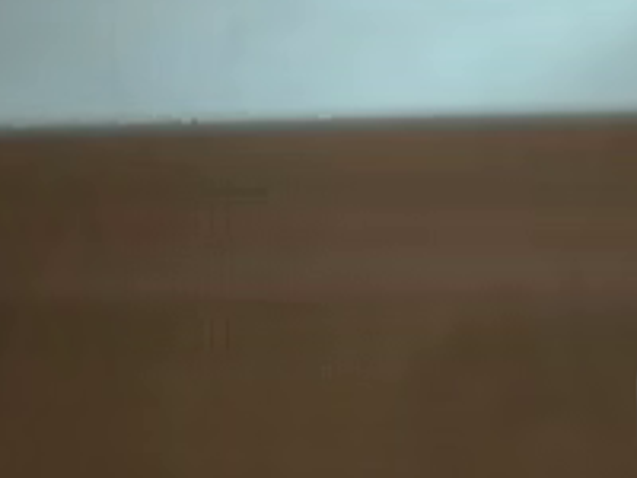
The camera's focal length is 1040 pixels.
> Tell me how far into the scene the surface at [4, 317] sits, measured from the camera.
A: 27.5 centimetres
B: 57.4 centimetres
B
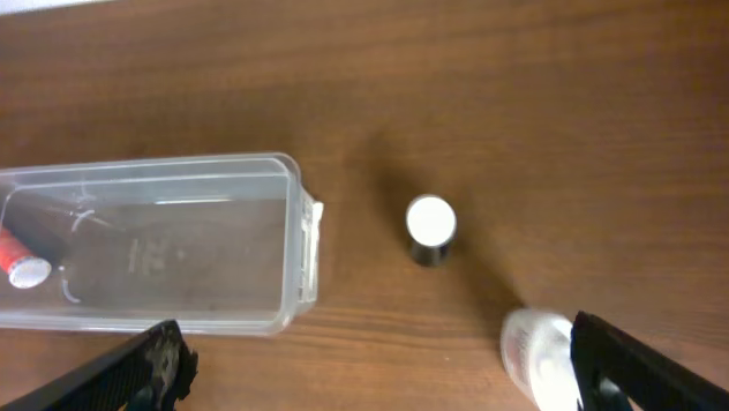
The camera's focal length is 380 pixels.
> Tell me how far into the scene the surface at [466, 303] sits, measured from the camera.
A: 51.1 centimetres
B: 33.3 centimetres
B
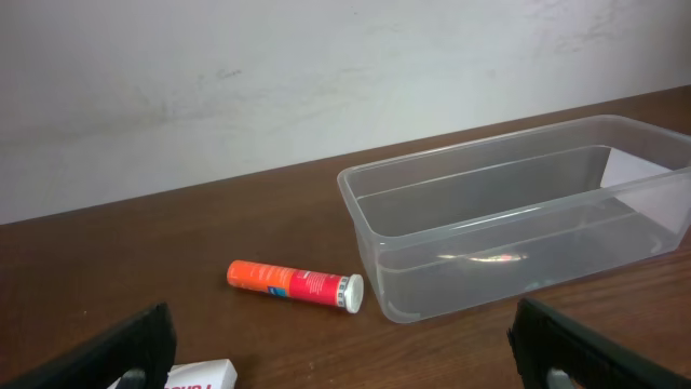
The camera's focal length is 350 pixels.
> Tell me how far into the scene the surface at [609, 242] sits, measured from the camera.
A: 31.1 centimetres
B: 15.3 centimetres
A
